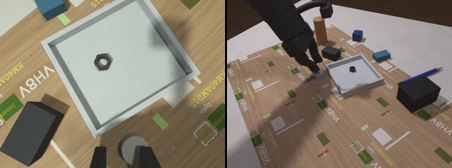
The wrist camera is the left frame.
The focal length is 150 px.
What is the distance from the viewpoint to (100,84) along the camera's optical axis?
0.165 m

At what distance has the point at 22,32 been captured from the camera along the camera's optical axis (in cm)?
17.7

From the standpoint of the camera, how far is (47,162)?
0.157 metres

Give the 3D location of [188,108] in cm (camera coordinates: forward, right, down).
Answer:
(16.3, 8.2, 2.6)

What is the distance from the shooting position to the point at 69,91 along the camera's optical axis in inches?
6.00

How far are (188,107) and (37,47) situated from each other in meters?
0.182

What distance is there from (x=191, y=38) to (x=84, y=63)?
12.5 cm

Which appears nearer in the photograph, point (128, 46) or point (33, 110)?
point (33, 110)

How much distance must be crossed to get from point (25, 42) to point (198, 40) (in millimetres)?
200

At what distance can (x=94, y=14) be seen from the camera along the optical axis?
16.4cm

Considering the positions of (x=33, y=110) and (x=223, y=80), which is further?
(x=223, y=80)

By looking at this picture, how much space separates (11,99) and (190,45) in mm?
211

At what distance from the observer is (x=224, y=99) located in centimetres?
16.4

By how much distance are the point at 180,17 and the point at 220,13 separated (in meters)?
0.047

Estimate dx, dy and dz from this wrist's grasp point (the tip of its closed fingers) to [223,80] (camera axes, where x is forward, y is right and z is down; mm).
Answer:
(39, 114, -67)

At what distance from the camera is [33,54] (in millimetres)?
173

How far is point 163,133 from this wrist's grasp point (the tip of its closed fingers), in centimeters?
5.6

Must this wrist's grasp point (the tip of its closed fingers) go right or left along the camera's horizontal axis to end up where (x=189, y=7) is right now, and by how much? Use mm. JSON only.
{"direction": "right", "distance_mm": 83}

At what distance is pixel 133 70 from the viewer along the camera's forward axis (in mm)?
166

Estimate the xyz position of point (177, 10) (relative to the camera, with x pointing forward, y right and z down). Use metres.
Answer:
(0.179, 0.077, -0.088)

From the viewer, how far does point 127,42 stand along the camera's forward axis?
0.171 metres

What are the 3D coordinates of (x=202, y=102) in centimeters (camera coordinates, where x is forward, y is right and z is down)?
(16.4, 9.7, 2.0)

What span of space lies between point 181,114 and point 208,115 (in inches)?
1.14
